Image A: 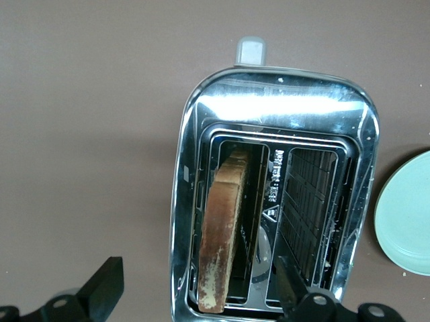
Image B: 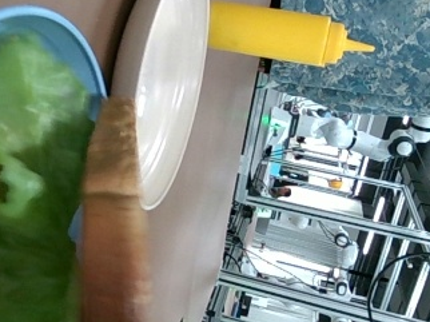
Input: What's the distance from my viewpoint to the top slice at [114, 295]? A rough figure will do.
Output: 115 mm, roughly.
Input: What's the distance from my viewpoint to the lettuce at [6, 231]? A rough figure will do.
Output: 171 mm.
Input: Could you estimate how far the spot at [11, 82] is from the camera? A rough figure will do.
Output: I'd estimate 170 mm.
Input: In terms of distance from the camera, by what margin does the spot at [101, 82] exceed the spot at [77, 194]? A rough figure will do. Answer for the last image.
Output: The spot at [101, 82] is 64 mm farther back.
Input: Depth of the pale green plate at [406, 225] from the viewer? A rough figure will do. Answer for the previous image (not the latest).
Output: Maybe 391 mm.
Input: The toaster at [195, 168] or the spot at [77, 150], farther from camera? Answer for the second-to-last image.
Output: It would be the spot at [77, 150].
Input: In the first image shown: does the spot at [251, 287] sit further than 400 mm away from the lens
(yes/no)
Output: no
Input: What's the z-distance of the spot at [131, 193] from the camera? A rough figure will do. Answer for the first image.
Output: Maybe 391 mm.
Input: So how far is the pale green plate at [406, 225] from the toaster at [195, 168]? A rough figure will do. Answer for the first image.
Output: Straight line: 373 mm.
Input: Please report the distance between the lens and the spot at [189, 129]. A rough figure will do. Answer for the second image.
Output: The camera is 513 mm from the spot at [189, 129].
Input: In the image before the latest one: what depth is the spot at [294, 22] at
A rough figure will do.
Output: Roughly 342 mm from the viewpoint.
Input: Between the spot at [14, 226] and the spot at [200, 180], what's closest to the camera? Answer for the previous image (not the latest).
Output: I'd say the spot at [200, 180].
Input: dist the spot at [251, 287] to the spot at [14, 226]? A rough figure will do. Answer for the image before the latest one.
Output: Around 393 mm, point to point.
